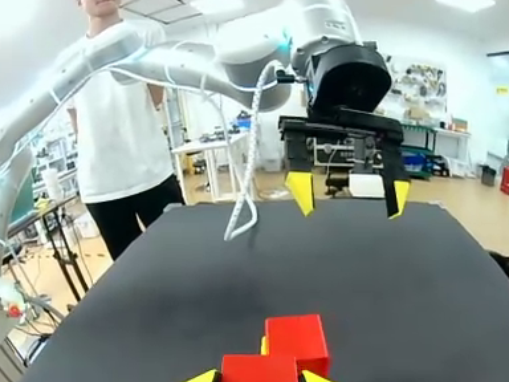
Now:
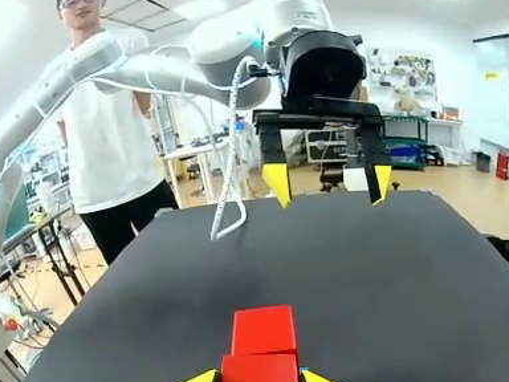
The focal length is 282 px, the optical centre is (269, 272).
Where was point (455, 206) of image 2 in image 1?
[458, 218]
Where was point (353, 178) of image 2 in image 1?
[358, 184]
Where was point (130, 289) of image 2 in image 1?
[139, 284]
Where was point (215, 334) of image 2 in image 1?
[227, 335]
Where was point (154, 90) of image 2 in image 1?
[172, 85]
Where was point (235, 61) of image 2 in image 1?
[260, 64]
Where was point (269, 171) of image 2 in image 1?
[294, 179]
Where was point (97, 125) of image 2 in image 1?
[110, 115]
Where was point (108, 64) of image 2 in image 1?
[126, 55]
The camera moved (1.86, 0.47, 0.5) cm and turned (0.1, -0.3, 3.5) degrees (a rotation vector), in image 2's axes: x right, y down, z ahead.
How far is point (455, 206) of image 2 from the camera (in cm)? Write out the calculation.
Match in image 1: (458, 218)
Lens distortion: too large to triangulate
Depth by eye ≈ 229.2 cm
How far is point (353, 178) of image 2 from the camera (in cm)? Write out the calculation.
Match in image 1: (358, 184)
Lens distortion: too large to triangulate
Depth by eye ≈ 235.2 cm
